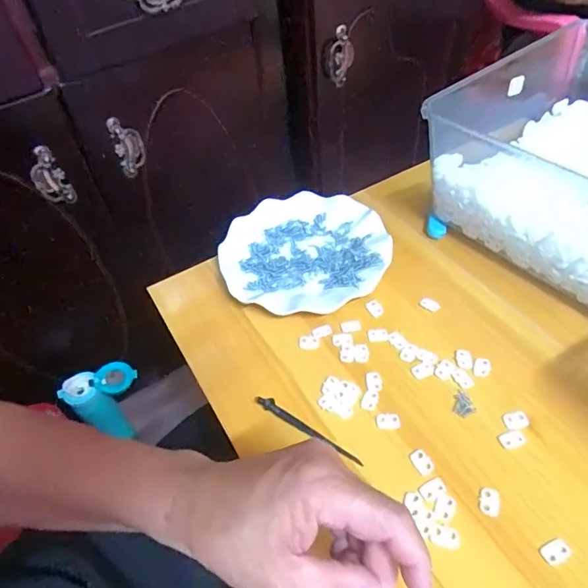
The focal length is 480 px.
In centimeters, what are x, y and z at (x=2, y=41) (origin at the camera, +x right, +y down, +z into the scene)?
(-32.0, -27.8, 52.7)

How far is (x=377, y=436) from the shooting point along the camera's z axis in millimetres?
397

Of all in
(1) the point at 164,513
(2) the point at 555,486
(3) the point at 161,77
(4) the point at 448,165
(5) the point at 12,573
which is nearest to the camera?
(1) the point at 164,513

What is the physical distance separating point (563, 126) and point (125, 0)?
1.814ft

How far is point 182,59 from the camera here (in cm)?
65.2

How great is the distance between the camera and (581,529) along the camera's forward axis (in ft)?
1.103

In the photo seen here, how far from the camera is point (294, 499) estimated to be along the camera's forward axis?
0.239m

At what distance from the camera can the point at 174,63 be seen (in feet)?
2.121

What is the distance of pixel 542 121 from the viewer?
0.604 m

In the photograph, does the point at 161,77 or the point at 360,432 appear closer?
the point at 360,432

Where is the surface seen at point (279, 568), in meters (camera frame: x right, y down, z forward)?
(-0.007, 0.135, 0.236)

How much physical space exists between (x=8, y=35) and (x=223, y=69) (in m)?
0.277

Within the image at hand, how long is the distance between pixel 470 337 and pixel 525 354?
0.159ft

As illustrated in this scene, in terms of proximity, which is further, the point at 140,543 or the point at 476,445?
the point at 140,543

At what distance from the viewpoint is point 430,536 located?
341 mm

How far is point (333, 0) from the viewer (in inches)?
27.12

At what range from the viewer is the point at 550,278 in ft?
1.526

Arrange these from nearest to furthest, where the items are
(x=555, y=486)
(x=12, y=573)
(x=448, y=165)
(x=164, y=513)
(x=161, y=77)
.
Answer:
(x=164, y=513), (x=555, y=486), (x=12, y=573), (x=448, y=165), (x=161, y=77)

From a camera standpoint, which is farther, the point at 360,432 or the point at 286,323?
the point at 286,323

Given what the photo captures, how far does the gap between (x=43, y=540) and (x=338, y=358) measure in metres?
0.305

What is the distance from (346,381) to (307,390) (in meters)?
0.036

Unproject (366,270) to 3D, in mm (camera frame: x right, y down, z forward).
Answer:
(75, -24, 500)

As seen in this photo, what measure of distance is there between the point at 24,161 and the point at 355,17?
1.688 feet
